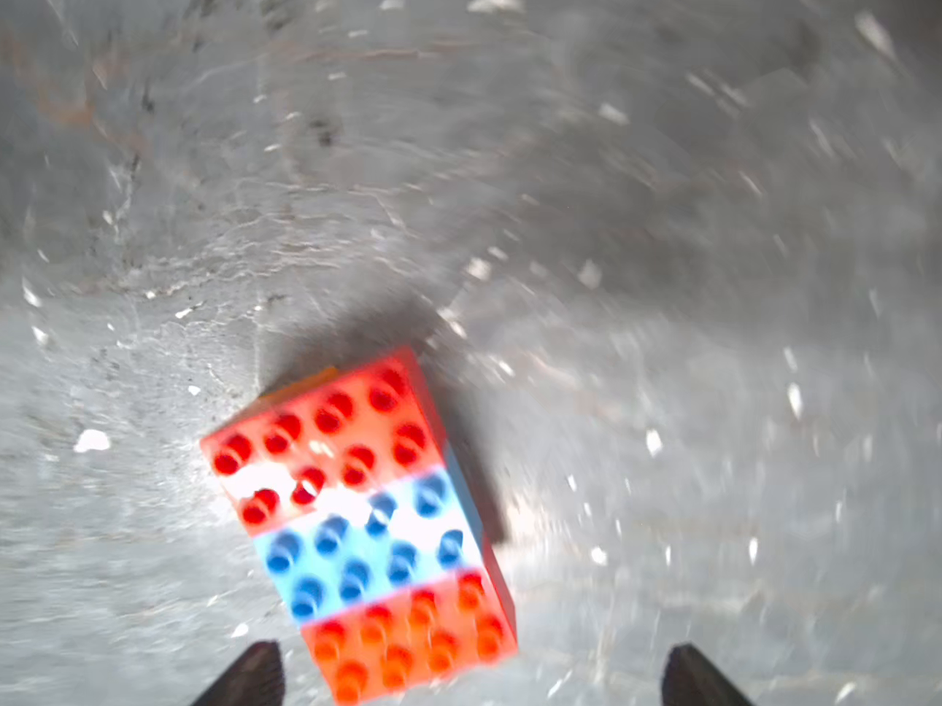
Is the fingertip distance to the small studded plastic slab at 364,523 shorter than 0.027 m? No
